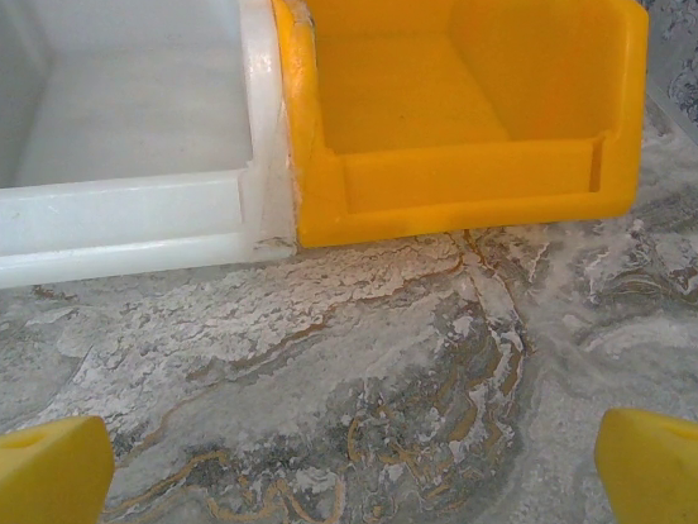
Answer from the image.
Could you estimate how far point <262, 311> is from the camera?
About 174 mm
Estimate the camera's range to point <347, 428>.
About 151 mm
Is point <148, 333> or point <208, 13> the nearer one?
Point <148, 333>
